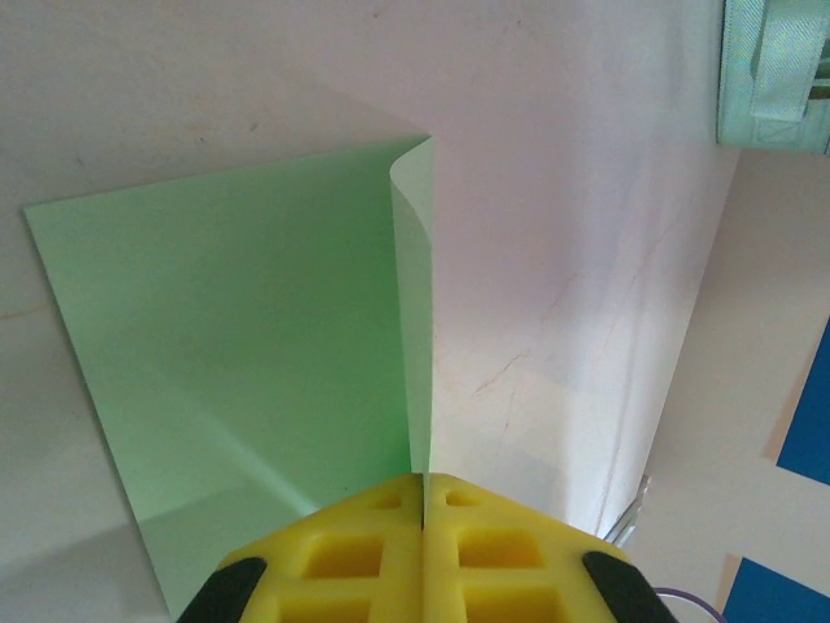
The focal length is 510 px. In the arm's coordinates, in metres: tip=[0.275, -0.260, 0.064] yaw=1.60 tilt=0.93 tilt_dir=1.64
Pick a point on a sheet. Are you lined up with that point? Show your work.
Sheet: pixel (247, 338)
Spot straight below the gripper: (261, 411)
Gap right in the image: about 0.000 m
Gap up in the image: about 0.020 m
Image right, in the arm's axes = (cos(yaw), sin(yaw)) = (cos(1.60), sin(1.60)) = (-0.029, 1.000)
Image up, in the arm's axes = (-sin(yaw), cos(yaw)) = (-1.000, -0.029)
Move = gap right * image right + gap up * image up = 0.000 * (-0.029, 1.000) + 0.020 * (-1.000, -0.029) = (-0.020, -0.001) m
Target = tip + move = (0.275, -0.260) + (-0.020, -0.001) = (0.255, -0.261) m
Distance to move = sqrt((-0.020)^2 + (-0.001)^2) = 0.02002 m
Lined up (within 0.02 m)? 0.02002 >= 0.02, so no
